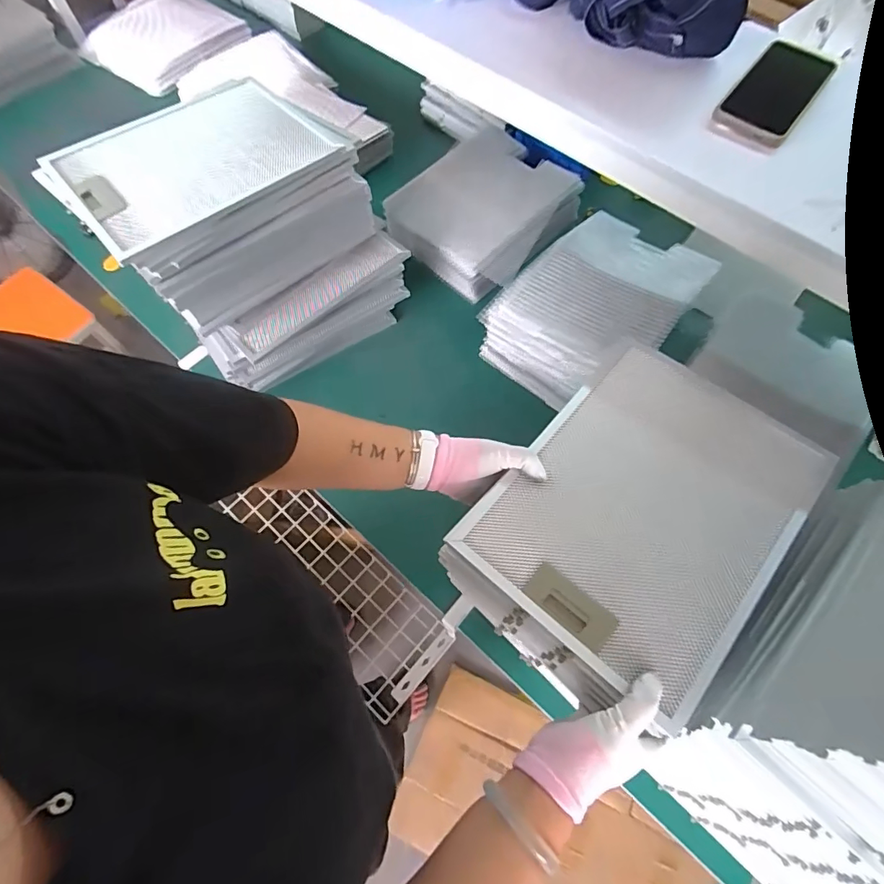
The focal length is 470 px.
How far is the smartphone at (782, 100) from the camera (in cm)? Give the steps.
Opposite edges: (805, 49), (742, 136)
Physical span across the line of sight ≈ 11.5 cm
Apparent span = √((805 - 742)² + (136 - 49)²) = 107 px
Depth = focal length · physical span / apparent span = 470 · 11.5 / 107 = 50.5 cm
